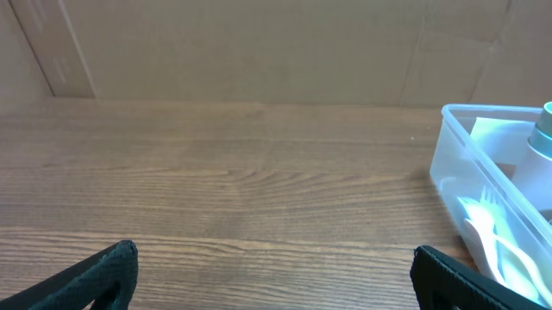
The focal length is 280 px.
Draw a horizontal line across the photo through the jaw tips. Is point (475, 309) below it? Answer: yes
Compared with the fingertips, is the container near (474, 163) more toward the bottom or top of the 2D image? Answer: top
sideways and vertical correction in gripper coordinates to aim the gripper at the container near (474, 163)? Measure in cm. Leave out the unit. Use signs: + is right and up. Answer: (+19.0, -5.1)
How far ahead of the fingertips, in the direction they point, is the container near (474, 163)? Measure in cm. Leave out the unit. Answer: 16.6
